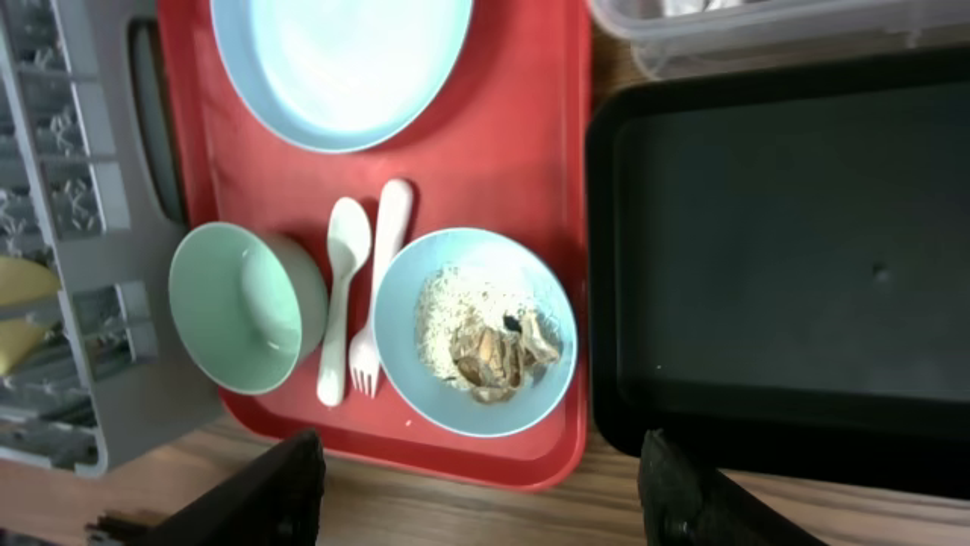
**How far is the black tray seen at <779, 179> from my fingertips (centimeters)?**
22.2 centimeters.

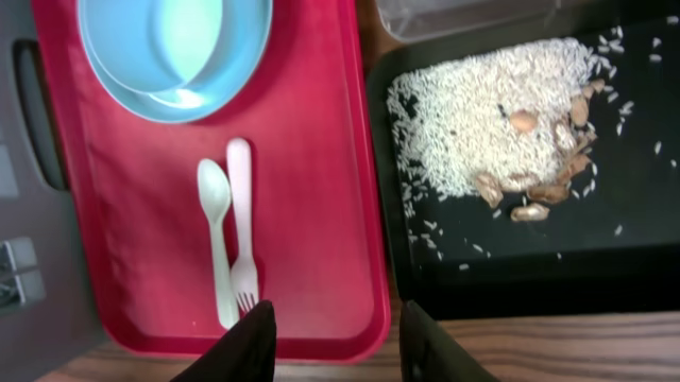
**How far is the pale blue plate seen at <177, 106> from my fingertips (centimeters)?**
27.3 centimeters.

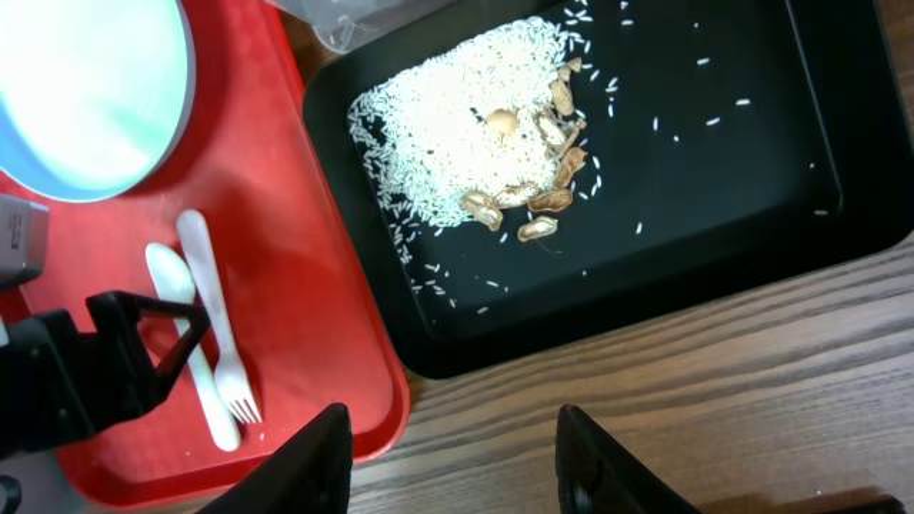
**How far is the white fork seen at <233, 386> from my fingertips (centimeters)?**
28.6 centimeters.

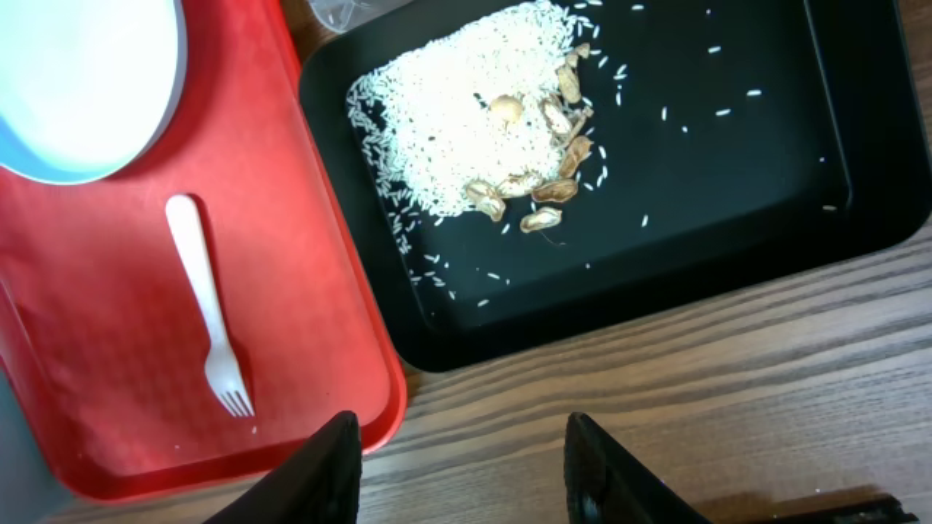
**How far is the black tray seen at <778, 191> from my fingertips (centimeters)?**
24.5 centimeters.

